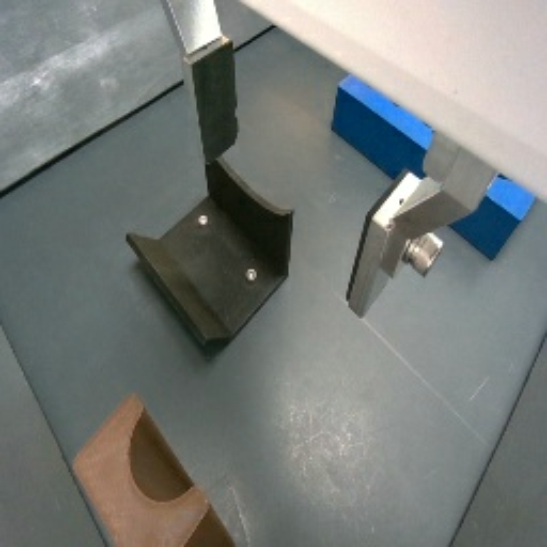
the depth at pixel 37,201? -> Roughly 38.6 cm.
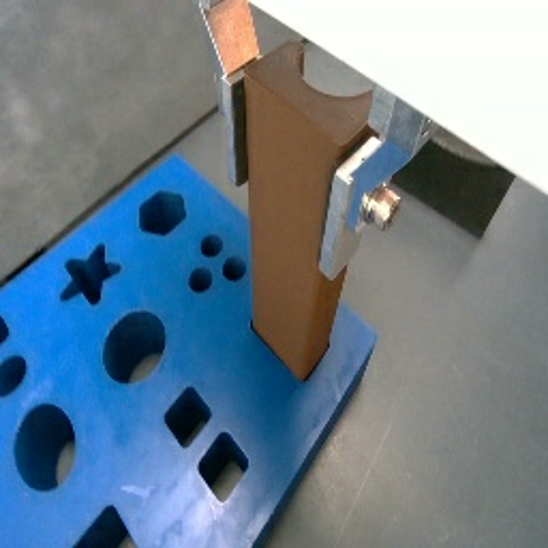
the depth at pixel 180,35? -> Roughly 41.0 cm.
